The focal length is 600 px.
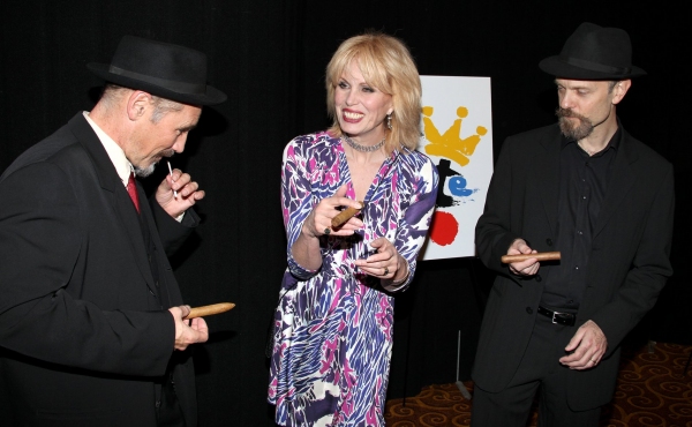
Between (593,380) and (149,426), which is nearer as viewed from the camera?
(149,426)

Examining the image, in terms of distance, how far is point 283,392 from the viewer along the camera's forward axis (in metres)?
2.44

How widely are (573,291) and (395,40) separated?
4.04 ft

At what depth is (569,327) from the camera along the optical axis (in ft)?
7.88

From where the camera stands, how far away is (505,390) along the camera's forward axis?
2.45 metres

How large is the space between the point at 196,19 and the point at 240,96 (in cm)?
43

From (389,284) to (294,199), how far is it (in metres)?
0.50

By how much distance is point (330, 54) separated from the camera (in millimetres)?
3361

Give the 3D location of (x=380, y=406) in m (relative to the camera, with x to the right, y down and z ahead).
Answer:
(0.14, 0.78, 2.43)

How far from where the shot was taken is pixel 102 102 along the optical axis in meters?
1.85

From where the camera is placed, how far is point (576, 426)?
2.44 meters

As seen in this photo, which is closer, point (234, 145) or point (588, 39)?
point (588, 39)

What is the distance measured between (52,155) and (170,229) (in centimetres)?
67

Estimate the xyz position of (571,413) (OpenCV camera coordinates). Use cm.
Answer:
(91, 80, 243)

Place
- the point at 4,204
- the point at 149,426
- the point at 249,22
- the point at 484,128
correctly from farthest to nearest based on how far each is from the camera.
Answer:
the point at 484,128
the point at 249,22
the point at 149,426
the point at 4,204

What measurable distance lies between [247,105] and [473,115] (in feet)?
4.56

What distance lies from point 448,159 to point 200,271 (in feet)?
5.18

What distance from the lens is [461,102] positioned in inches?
142

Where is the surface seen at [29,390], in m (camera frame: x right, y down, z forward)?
(-0.89, 0.50, 1.71)

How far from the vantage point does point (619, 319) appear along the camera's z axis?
2.36 m

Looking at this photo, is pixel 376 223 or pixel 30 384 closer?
pixel 30 384

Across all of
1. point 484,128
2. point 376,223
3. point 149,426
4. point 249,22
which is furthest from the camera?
point 484,128

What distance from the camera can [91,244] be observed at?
1672 mm
